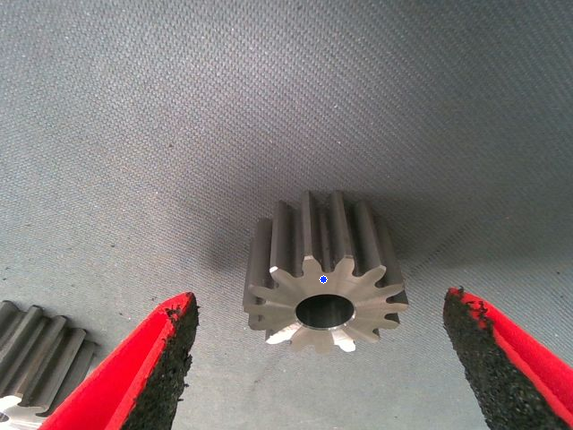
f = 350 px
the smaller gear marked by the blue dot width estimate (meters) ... 0.04
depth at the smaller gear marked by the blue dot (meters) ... 0.08
